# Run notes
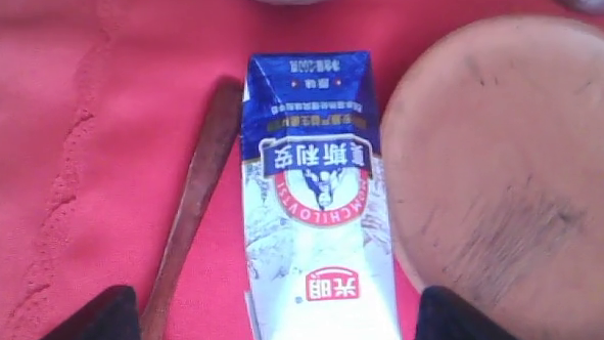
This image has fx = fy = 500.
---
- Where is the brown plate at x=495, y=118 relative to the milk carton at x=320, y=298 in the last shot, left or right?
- right
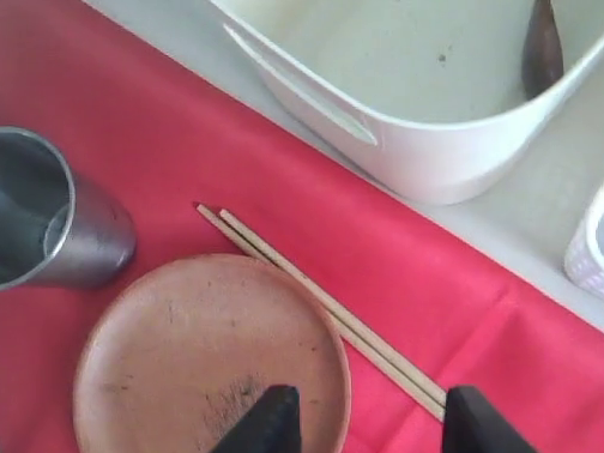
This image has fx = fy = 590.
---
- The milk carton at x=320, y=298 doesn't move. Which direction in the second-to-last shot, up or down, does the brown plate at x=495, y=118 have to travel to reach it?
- down
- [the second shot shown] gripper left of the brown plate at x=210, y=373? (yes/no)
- no
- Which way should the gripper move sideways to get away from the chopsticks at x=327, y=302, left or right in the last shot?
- right
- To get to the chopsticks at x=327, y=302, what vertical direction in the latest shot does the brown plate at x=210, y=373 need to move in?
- up
